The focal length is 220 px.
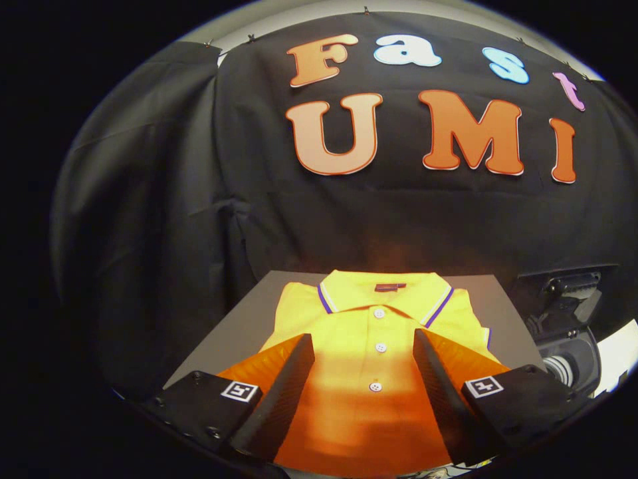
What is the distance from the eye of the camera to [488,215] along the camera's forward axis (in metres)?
0.574

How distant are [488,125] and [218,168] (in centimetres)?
100.3

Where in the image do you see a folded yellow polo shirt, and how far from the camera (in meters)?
(374,319), 0.172 meters

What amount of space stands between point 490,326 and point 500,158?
649 mm

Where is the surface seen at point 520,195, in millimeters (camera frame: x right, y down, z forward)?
(678, -191, 499)

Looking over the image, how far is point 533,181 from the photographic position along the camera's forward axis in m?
0.454

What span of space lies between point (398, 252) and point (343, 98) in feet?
2.187

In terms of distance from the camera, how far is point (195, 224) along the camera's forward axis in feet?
2.383

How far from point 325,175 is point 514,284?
936mm

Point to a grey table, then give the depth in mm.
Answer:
(244, 313), 283 mm

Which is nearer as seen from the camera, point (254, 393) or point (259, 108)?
point (254, 393)

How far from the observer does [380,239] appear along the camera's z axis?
0.757 meters

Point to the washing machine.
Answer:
[569,332]

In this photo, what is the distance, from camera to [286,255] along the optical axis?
0.918 metres

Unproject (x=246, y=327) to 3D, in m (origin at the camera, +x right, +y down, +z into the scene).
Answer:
(-0.100, 0.127, 0.252)

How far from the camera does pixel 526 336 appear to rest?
0.139 metres

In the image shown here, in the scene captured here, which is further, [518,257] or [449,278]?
[518,257]

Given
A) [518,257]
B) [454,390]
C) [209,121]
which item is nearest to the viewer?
[454,390]

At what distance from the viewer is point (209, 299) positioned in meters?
0.778

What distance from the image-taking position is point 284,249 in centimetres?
90.7
